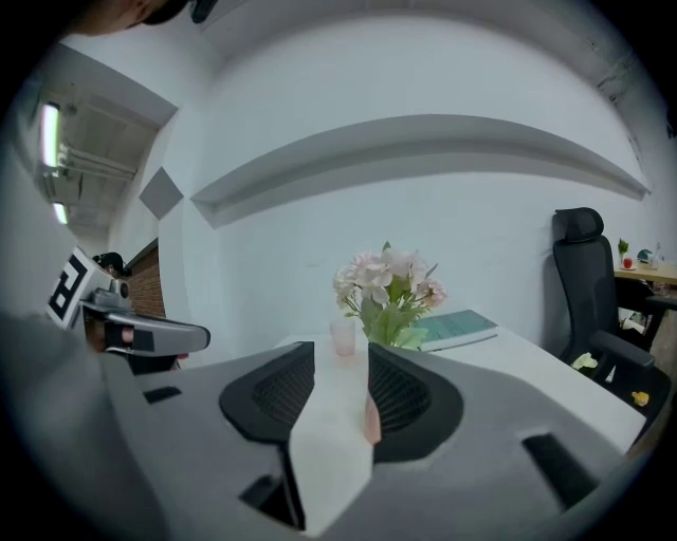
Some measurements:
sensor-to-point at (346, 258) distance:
604 mm
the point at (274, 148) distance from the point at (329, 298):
620 mm
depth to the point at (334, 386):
316 mm
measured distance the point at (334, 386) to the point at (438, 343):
296 mm
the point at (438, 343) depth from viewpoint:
374 mm
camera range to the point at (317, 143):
508 mm
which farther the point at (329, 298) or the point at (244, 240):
the point at (244, 240)
